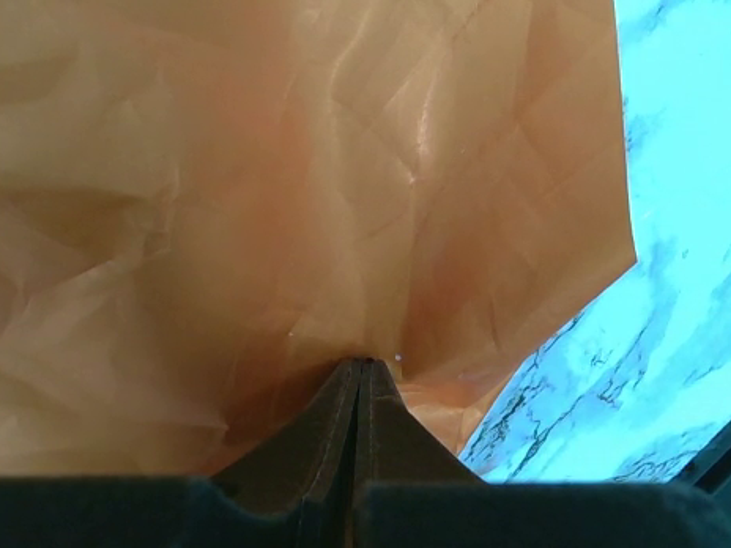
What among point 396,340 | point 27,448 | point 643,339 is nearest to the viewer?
point 27,448

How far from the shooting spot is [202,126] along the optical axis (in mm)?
108

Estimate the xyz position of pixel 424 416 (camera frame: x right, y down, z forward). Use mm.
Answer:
(15, 36, 156)

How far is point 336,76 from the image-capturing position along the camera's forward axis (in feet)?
0.36

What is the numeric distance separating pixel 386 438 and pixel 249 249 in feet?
0.16

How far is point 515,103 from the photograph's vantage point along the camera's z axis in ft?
0.40

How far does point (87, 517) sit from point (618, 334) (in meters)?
0.17

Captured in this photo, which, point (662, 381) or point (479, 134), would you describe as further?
point (662, 381)

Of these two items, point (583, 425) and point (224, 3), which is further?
point (583, 425)

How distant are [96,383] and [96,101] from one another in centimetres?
5.4

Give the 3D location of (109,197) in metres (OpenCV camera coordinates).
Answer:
(-0.044, -0.013, 0.107)

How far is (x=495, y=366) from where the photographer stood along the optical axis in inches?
5.46

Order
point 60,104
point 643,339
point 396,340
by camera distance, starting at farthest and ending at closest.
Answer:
1. point 643,339
2. point 396,340
3. point 60,104

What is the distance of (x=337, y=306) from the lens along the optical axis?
0.434ft

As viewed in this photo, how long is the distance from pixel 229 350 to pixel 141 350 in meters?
0.02

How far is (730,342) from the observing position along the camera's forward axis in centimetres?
20.1

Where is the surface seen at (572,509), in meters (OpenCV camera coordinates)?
(0.011, 0.013, 0.032)

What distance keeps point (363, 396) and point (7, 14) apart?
8.3cm

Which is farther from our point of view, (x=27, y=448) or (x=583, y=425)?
(x=583, y=425)

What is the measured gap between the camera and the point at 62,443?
124mm

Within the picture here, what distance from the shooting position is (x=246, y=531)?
0.04 meters

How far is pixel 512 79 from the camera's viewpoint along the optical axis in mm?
119
